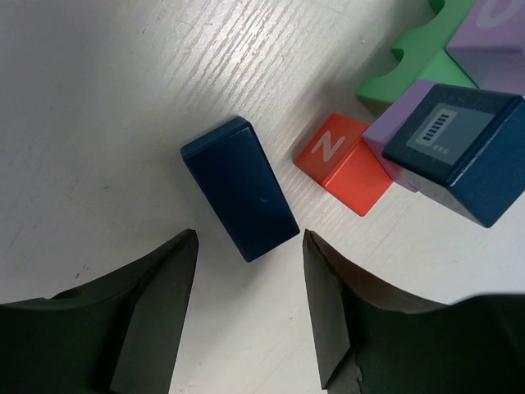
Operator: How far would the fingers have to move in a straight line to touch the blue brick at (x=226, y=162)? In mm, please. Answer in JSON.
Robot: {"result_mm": 40}
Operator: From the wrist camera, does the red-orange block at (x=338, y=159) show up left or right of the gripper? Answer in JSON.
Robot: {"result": "right"}
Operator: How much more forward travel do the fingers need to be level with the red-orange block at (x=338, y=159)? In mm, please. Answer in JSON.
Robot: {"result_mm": 11}
